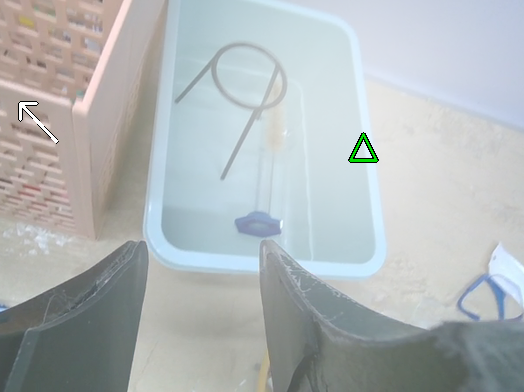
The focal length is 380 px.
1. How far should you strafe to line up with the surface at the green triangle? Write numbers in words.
right: fifteen centimetres
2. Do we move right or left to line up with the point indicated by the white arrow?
left
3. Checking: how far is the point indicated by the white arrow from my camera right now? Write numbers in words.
seventeen centimetres
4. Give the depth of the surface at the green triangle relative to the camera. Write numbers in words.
thirty-seven centimetres
